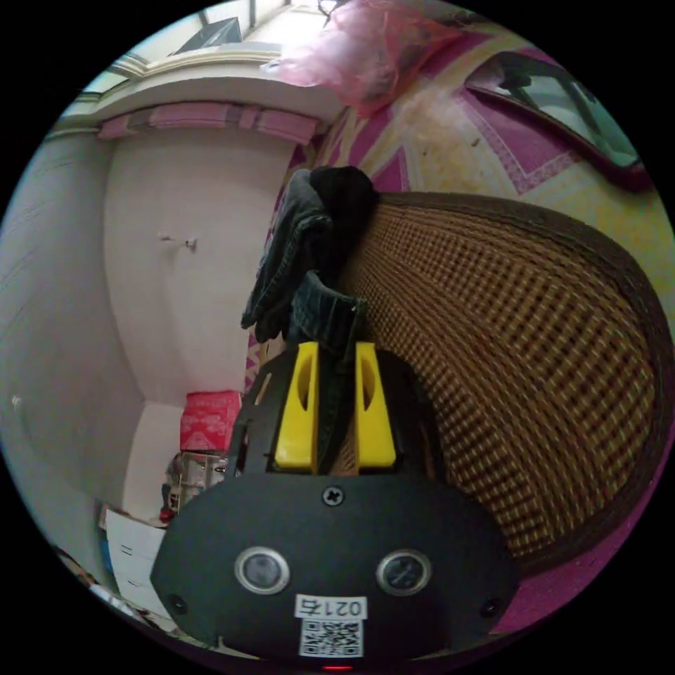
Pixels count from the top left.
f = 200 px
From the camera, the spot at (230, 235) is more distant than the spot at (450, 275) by 176.3 cm.
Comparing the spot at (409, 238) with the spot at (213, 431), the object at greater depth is the spot at (213, 431).
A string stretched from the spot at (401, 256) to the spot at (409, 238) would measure 2.7 cm.
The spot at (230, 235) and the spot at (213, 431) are 313.4 cm apart.
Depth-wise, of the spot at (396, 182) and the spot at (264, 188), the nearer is the spot at (396, 182).
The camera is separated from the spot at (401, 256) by 24.5 cm.
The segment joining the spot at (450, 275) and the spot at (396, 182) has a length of 24.0 cm.
